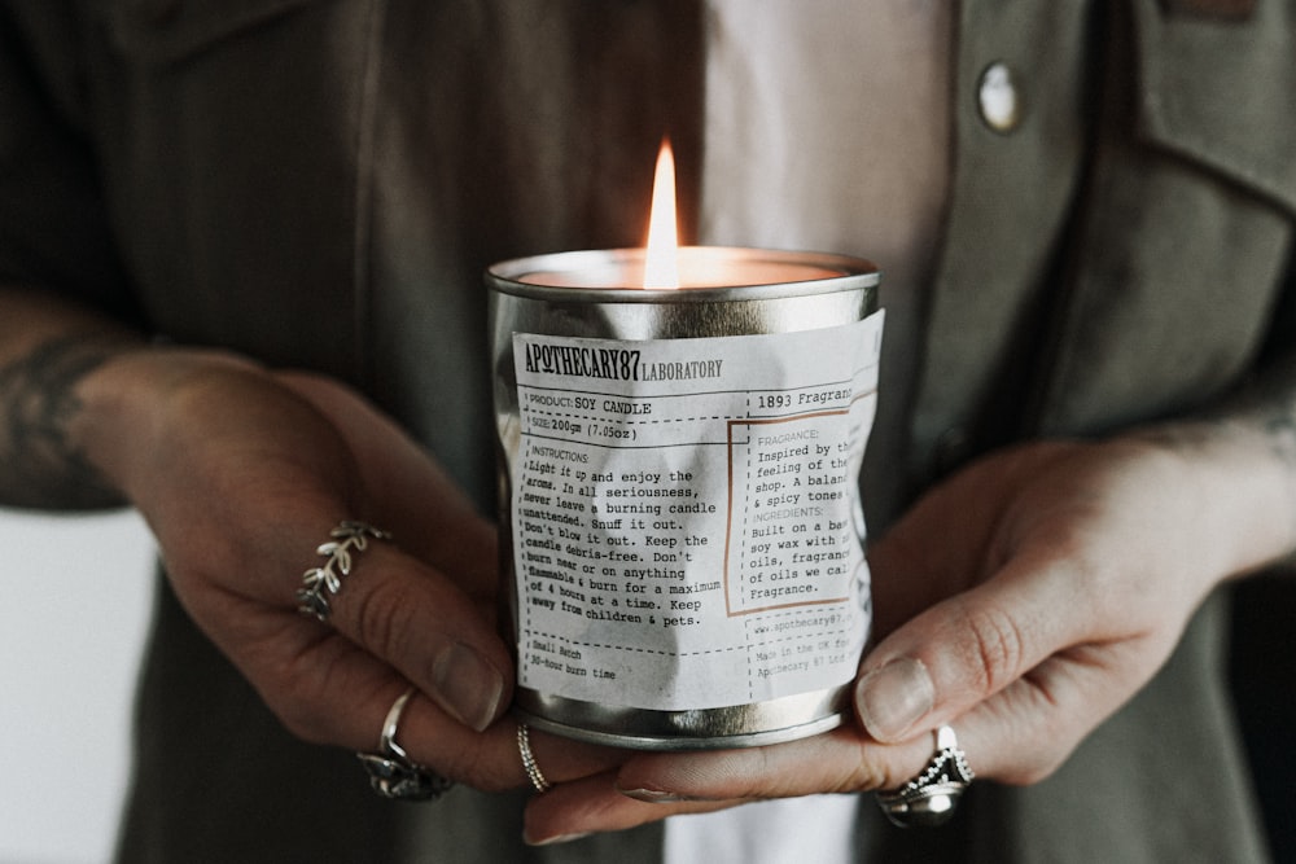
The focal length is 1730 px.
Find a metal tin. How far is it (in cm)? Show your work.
Pixel: (657, 321)
Edge pixels: (642, 251), (661, 749)
Span in pixels = √((661 - 642)² + (749 - 251)²) = 498 px
True span ≈ 10.1 cm
Distance from the camera = focal length × true span / span in pixels = 1730 × 10.1 / 498 = 35.1 cm
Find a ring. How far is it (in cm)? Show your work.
Pixel: (399, 764)
Edge pixels: (382, 722), (416, 799)
Span in pixels = √((416 - 382)² + (799 - 722)²) = 84 px
True span ≈ 2.0 cm
Distance from the camera = focal length × true span / span in pixels = 1730 × 2.0 / 84 = 41.2 cm
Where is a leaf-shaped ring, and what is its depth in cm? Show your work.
Pixel: (335, 566)
Edge pixels: (302, 613), (364, 522)
Span in pixels = √((364 - 302)² + (613 - 522)²) = 110 px
True span ≈ 2.5 cm
Distance from the camera = focal length × true span / span in pixels = 1730 × 2.5 / 110 = 39.3 cm
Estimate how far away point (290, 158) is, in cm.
46.8
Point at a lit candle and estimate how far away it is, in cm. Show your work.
Pixel: (684, 483)
Edge pixels: (664, 147), (684, 748)
Span in pixels = √((684 - 664)² + (748 - 147)²) = 601 px
True span ≈ 12.1 cm
Distance from the camera = focal length × true span / span in pixels = 1730 × 12.1 / 601 = 34.8 cm
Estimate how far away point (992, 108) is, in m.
0.454
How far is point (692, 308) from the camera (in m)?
0.330
